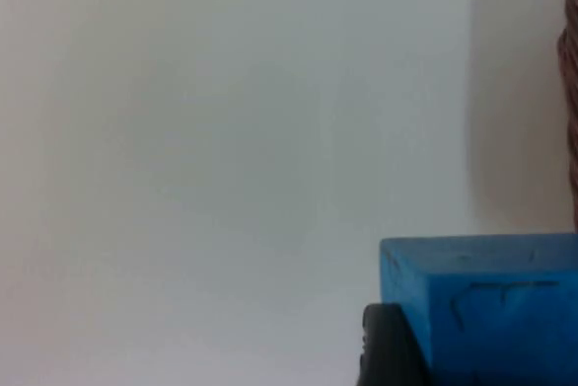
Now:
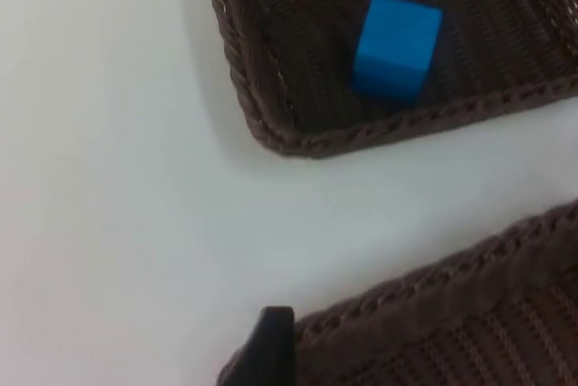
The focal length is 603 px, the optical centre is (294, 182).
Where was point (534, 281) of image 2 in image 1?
out of view
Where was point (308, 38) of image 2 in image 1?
out of view
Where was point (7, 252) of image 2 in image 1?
[167, 257]
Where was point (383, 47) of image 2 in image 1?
out of view
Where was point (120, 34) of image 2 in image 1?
out of view
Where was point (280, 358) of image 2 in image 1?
on the gripper
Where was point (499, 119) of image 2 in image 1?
out of view
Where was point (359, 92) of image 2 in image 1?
out of view
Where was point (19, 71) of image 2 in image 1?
[237, 2]
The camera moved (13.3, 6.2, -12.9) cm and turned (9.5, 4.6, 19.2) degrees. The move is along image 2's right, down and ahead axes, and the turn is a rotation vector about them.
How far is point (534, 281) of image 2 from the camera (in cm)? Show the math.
Match in image 1: out of view, so can't triangulate
Depth by eye ~ 39.7 cm
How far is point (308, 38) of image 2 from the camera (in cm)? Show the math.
Match in image 1: out of view, so can't triangulate
Depth by eye ~ 47.3 cm
